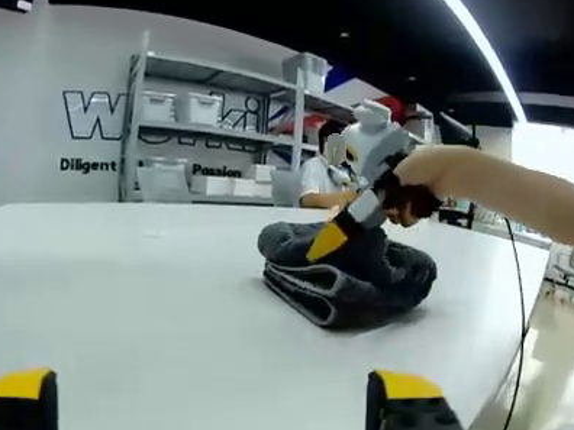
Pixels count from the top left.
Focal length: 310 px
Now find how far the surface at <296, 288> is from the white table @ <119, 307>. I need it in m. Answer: 0.19 m
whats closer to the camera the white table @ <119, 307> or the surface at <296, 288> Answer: the white table @ <119, 307>
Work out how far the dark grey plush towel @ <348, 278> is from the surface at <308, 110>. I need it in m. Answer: 3.48 m
